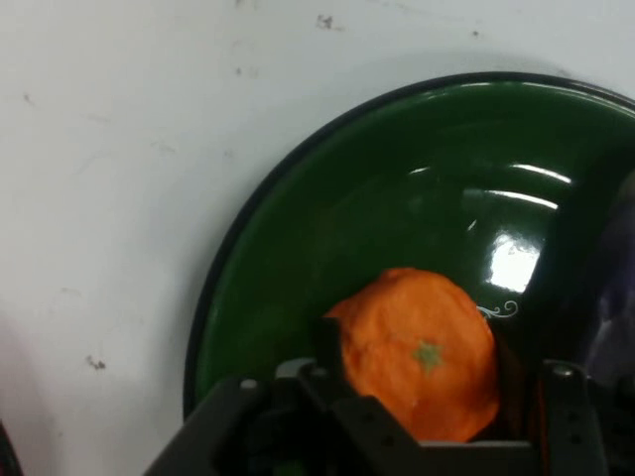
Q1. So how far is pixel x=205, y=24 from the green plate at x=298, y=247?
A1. Looks like 10.2 centimeters.

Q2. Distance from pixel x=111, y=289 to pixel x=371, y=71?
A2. Straight line: 13.5 centimeters.

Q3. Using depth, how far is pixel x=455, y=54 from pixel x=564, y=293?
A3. 10.6 centimeters

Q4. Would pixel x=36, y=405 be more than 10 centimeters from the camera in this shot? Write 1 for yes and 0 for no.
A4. 1

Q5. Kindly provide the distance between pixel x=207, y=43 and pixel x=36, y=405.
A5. My estimate is 15.5 centimeters.

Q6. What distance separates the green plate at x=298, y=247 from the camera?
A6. Depth: 22.2 centimeters.

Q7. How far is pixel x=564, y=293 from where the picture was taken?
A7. Approximately 22.0 centimeters.

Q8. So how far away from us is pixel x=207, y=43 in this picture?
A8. I'd say 24.5 centimeters.

